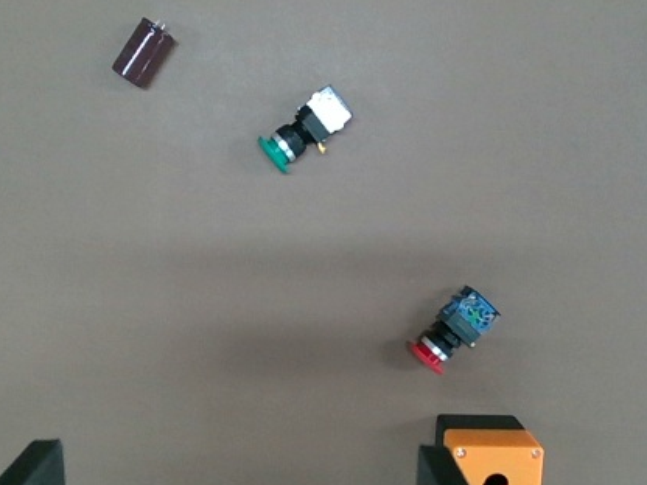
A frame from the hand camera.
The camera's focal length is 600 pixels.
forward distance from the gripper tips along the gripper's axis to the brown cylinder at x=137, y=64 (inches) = 14.2
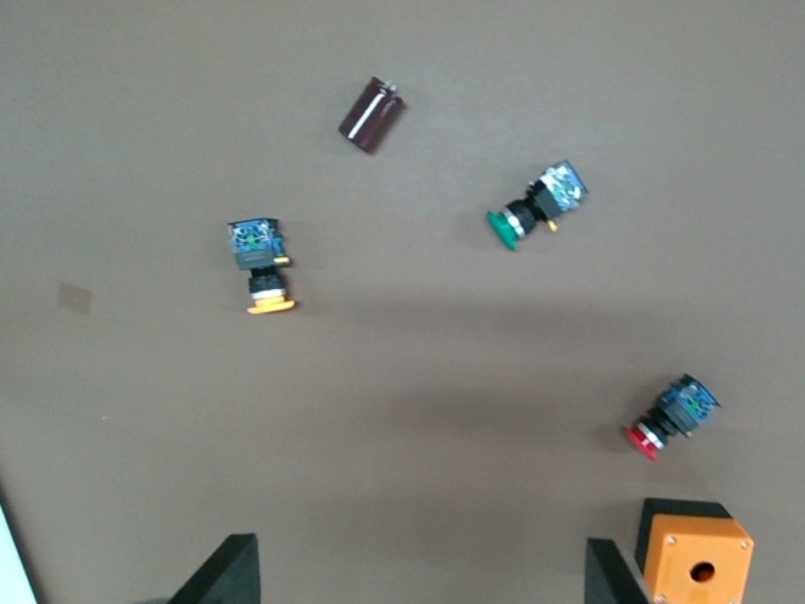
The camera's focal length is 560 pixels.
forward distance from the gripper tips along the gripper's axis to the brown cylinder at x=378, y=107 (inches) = 11.7
